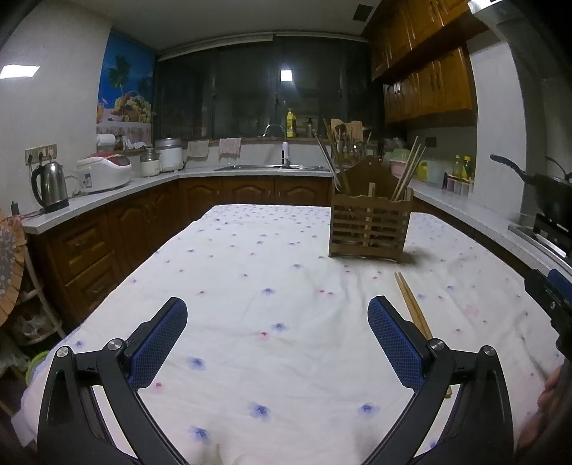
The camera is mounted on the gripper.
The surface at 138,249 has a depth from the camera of 42.6 in.
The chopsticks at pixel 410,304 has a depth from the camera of 9.8 in.
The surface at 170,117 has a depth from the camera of 76.8 in.
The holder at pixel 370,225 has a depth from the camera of 14.0 in.
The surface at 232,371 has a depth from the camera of 6.8 in.
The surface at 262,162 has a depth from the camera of 75.1 in.
